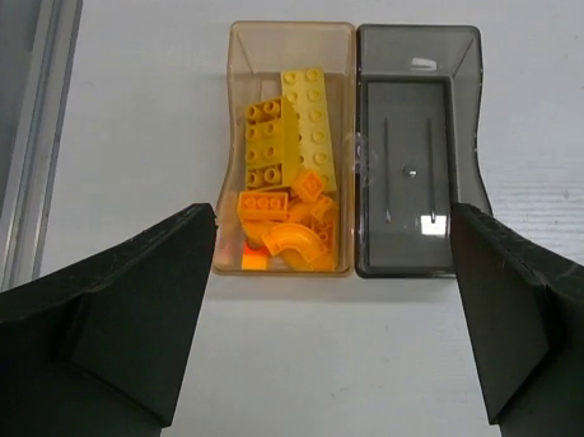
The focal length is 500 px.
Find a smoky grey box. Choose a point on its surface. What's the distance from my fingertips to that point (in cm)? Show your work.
Where the fingertips would meet: at (328, 213), depth ≈ 14.9 cm
Smoky grey box: at (415, 154), depth ≈ 36.3 cm
Forward = object depth − fingertip depth = 36.3 − 14.9 = 21.4 cm
Right of the fingertips ≈ 5.4 cm
Down from the fingertips ≈ -2.0 cm
Distance = √(forward² + right² + down²) = √(21.4² + 5.4² + (-2.0)²) = 22.2 cm
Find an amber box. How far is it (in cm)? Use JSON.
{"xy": [288, 52], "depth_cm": 34.9}
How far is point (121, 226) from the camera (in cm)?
34.5
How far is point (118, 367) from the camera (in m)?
0.090
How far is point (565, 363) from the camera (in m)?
0.072
